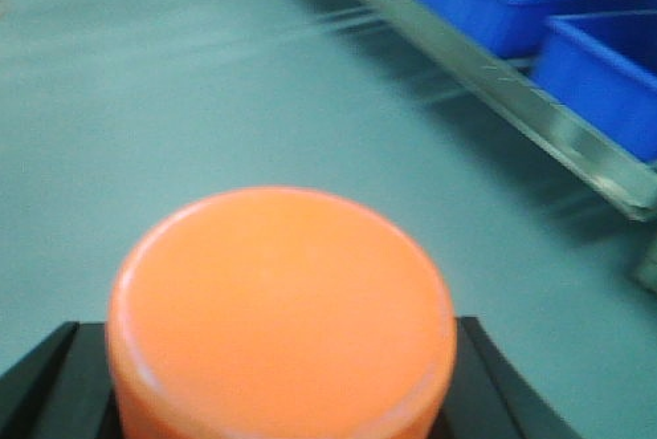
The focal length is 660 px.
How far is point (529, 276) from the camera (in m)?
1.557
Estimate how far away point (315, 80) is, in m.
2.160
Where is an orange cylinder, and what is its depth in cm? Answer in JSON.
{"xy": [282, 322], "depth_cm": 9.3}
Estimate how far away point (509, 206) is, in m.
1.733
